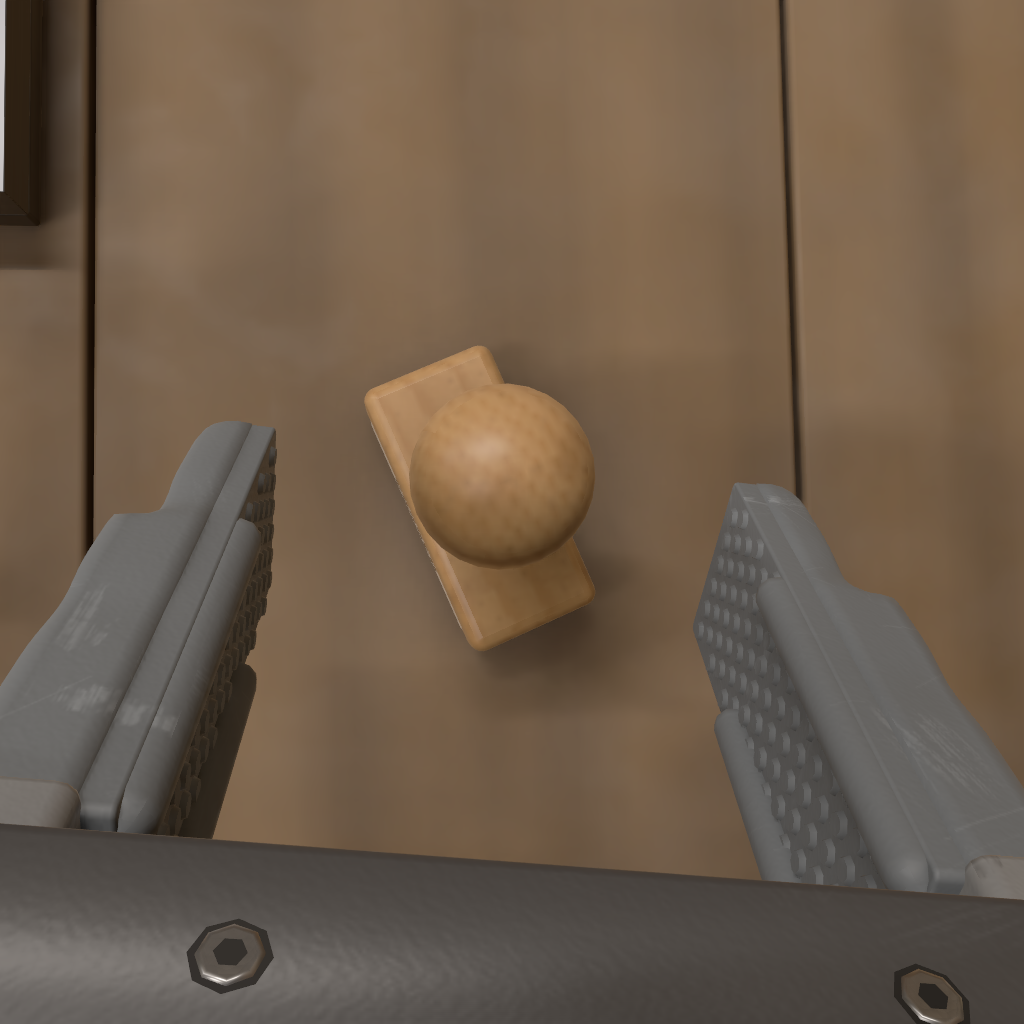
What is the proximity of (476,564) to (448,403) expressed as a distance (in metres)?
0.027

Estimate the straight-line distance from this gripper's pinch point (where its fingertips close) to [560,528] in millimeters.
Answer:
11

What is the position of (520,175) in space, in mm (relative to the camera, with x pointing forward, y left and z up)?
(234, -2, 80)

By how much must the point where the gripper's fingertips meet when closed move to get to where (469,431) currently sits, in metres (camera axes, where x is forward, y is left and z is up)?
(0.002, 0.005, 0.016)

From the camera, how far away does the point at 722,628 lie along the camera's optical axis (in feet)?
0.485

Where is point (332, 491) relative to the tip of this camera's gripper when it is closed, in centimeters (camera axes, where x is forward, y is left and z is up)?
(7.2, 3.9, 0.8)

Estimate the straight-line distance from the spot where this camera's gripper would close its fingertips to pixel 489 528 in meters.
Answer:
0.003

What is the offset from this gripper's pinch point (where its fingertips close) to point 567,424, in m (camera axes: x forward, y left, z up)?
(0.006, -0.011, 0.018)

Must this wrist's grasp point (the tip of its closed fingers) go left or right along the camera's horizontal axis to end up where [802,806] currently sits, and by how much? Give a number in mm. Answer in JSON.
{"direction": "right", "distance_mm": 35}

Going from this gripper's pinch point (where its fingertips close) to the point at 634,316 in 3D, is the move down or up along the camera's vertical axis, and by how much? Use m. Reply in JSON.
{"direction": "up", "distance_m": 0.050}

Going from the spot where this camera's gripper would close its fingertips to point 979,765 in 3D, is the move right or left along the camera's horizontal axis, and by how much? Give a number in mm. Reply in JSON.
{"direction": "right", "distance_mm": 49}

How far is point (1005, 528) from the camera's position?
0.797 ft

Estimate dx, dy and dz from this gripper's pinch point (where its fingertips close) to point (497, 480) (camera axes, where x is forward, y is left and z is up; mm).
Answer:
(-1, 0, 8)

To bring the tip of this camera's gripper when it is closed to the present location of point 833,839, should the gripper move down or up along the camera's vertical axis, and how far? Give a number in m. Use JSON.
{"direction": "down", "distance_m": 0.032}

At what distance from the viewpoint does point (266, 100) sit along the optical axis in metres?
0.229

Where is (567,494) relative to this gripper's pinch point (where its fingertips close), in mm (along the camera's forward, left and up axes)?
(4, -11, 6)

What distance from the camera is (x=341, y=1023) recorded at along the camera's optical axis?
0.055 meters

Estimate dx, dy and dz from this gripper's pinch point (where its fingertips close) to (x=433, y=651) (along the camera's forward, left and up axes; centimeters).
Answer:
(7.2, 1.6, -2.9)

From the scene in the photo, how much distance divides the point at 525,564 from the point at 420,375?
0.215 feet

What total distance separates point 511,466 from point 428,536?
6.3 centimetres
